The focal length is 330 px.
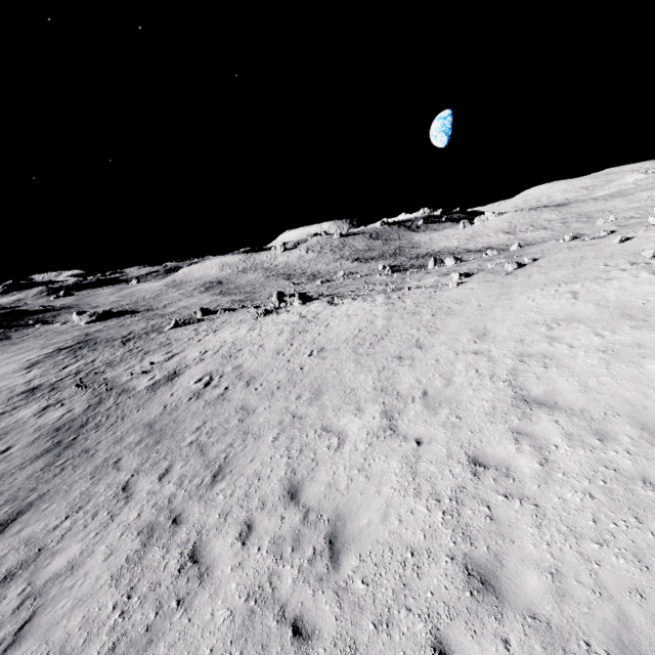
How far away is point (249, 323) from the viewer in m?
28.8

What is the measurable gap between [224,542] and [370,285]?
91.7ft

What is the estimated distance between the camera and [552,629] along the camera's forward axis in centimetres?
388

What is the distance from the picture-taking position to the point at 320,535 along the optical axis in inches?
239

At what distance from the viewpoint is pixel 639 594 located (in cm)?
390

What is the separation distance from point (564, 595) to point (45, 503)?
12450mm

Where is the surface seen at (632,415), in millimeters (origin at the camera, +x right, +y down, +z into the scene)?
(5746, 1646, 6160)

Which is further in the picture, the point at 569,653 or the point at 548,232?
the point at 548,232

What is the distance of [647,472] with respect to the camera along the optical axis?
5125 millimetres

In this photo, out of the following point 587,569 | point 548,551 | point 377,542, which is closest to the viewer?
point 587,569

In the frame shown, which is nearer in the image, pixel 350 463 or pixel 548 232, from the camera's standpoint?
pixel 350 463

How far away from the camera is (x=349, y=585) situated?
16.7ft

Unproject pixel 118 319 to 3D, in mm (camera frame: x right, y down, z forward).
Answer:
(-38683, -1419, 60531)

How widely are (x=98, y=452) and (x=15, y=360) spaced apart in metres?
37.9

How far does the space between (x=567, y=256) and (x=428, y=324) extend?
755 centimetres

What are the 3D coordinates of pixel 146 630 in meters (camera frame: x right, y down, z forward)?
(-2.92, 4.91, 5.30)

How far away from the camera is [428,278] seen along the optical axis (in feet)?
75.6

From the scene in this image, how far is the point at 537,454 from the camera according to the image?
6.12 meters

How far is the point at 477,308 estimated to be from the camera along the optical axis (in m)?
13.4

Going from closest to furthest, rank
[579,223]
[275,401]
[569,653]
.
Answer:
[569,653] → [275,401] → [579,223]

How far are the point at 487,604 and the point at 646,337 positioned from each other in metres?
7.44

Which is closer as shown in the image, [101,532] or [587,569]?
[587,569]

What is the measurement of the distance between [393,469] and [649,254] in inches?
462
